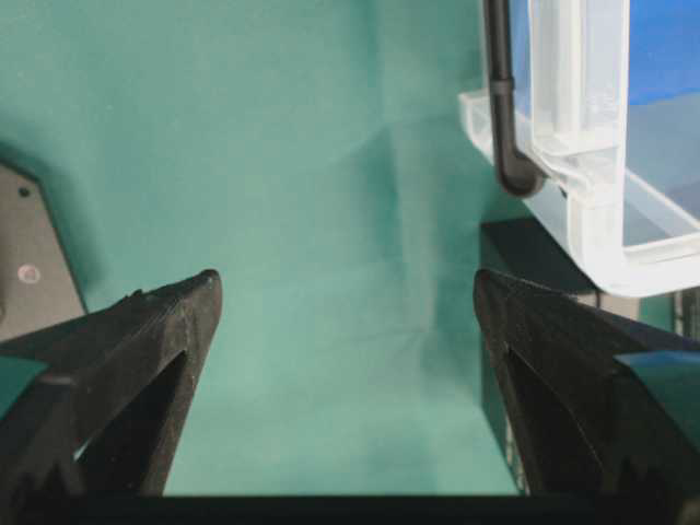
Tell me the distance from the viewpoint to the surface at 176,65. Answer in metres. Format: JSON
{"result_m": 0.346}
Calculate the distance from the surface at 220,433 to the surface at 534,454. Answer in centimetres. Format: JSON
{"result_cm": 35.5}
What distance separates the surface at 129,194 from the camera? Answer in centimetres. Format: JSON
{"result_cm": 37.3}
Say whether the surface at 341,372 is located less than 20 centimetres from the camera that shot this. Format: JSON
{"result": false}
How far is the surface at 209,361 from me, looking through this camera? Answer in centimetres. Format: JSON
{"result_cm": 42.8}
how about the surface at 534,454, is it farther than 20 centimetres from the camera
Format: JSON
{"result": false}
